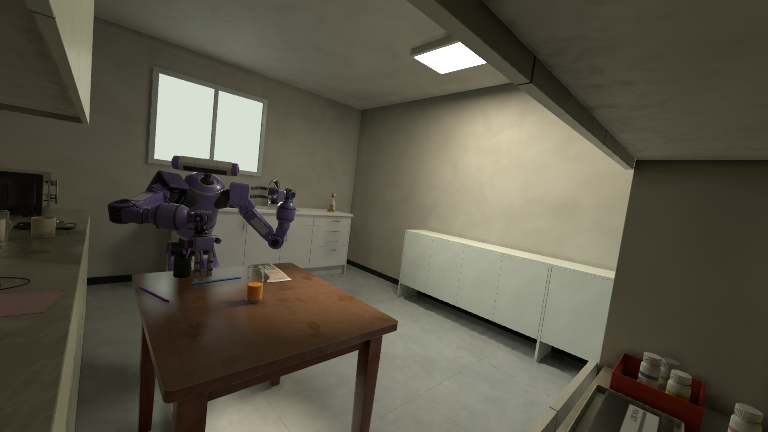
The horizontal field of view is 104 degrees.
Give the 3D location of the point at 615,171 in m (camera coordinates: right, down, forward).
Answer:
(1.943, -0.373, 2.548)

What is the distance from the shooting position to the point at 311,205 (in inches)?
183.82

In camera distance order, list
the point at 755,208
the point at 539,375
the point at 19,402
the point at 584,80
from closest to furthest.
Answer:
the point at 584,80
the point at 19,402
the point at 755,208
the point at 539,375

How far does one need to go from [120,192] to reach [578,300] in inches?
173.84

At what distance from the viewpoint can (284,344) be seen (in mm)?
978

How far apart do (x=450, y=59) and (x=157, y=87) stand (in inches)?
118.84

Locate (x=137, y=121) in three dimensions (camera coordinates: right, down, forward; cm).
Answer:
(-256.3, -98.3, 315.6)

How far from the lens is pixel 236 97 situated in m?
3.749

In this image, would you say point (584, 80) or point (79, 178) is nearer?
point (584, 80)

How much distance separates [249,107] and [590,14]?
167.41 inches

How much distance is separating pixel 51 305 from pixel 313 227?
3.251 metres

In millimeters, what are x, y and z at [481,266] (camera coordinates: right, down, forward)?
(960, 497, 2990)

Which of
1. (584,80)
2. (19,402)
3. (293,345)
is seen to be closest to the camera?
(584,80)

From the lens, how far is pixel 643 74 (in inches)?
13.56

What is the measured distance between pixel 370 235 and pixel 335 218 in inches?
29.21

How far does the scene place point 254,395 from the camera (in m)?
1.800

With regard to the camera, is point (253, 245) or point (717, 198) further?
point (253, 245)

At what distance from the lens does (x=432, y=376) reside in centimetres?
220.7

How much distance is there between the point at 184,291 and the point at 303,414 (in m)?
0.968

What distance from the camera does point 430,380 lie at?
84.86 inches

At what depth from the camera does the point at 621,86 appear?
0.382 metres

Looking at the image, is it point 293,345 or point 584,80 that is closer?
point 584,80

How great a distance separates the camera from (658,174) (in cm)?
78.3
